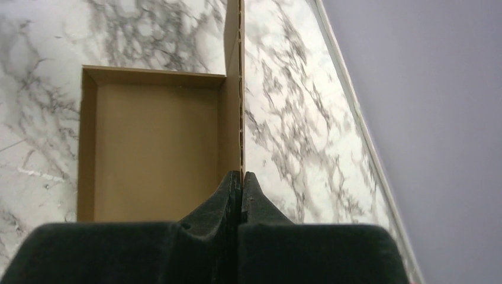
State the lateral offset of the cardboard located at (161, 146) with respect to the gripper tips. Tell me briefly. I'd say 5.3 inches to the left.
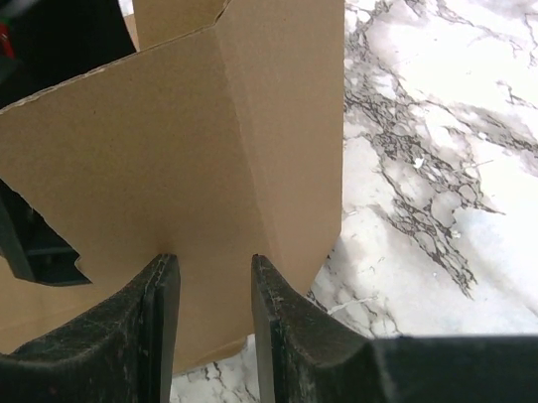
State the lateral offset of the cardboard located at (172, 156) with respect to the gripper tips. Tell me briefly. I'd say 0.4 inches to the left.
